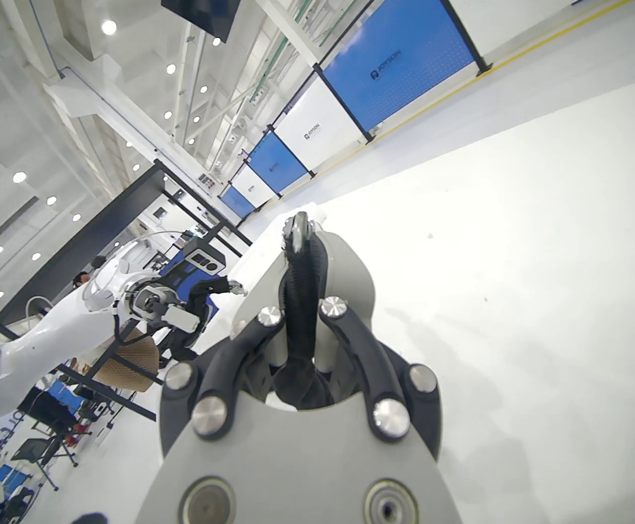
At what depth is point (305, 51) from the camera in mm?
2862

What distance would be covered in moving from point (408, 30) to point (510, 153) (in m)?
2.76

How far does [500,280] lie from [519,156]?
16.9cm

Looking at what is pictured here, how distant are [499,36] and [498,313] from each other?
2917 mm

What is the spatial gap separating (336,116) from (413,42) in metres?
1.26

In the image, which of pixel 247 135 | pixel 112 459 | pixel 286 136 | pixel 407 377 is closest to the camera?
pixel 407 377

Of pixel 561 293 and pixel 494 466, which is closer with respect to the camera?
pixel 494 466

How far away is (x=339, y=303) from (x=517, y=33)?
9.879 feet

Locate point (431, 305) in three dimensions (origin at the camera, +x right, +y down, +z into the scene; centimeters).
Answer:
(10.0, 3.9, 21.9)

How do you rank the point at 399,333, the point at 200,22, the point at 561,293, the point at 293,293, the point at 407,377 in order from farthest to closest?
the point at 200,22, the point at 399,333, the point at 561,293, the point at 293,293, the point at 407,377

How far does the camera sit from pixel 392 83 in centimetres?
252.2

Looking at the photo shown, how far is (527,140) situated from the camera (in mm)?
267

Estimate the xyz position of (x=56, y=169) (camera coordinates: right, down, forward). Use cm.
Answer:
(-479.6, -169.0, 388.9)

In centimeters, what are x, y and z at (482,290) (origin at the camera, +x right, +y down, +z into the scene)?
(13.0, 2.3, 19.5)

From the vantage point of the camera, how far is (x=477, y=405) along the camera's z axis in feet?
0.49

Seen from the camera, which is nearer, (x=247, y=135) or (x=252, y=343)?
(x=252, y=343)

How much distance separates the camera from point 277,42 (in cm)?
349.2

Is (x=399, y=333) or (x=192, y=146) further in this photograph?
(x=192, y=146)

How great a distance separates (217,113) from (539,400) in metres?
6.33

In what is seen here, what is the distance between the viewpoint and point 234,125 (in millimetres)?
4917

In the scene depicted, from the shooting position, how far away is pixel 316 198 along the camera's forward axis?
10.807 ft

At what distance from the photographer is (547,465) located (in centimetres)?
11.0

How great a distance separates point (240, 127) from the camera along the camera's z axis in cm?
498.1
